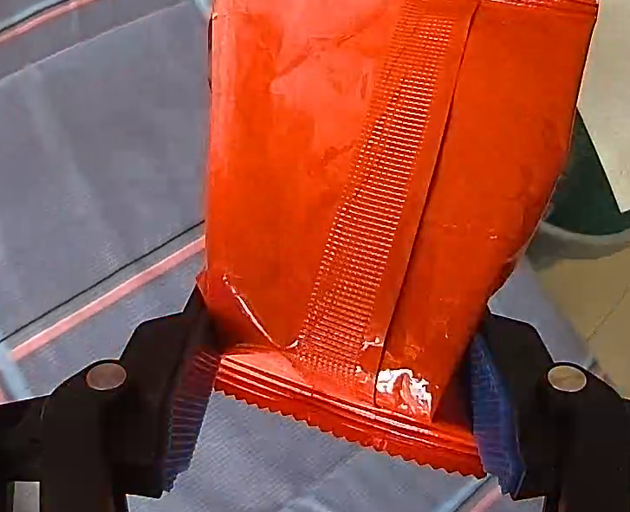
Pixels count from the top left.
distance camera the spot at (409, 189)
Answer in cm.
That's 9.3 cm.
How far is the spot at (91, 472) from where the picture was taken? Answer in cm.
Looks like 6.7 cm.
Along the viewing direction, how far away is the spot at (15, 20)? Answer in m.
0.233 m or so.
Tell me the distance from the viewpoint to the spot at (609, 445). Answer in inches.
About 2.7 in.
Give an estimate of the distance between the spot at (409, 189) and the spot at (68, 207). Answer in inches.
The distance is about 6.7 in.
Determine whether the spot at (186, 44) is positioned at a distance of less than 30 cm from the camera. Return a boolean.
true
